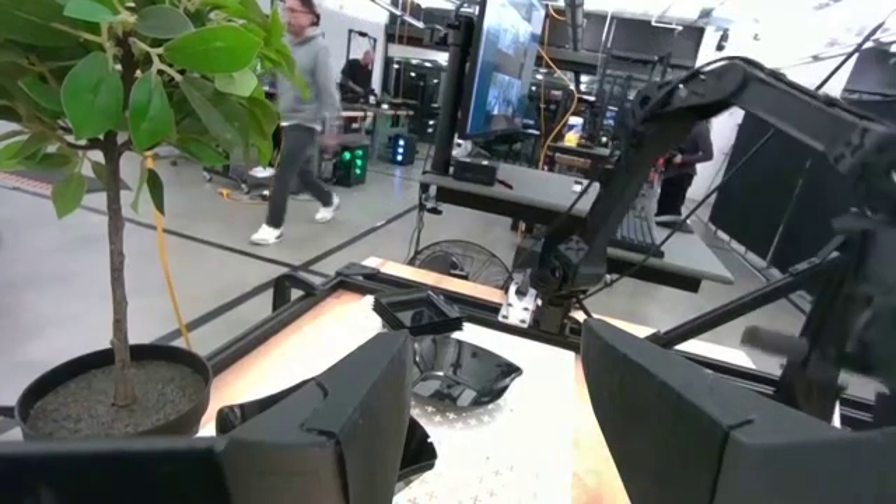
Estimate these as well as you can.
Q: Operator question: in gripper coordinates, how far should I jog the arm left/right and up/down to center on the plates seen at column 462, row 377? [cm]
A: left by 0.1 and down by 17.5
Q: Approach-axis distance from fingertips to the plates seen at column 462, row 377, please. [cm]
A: 23.4
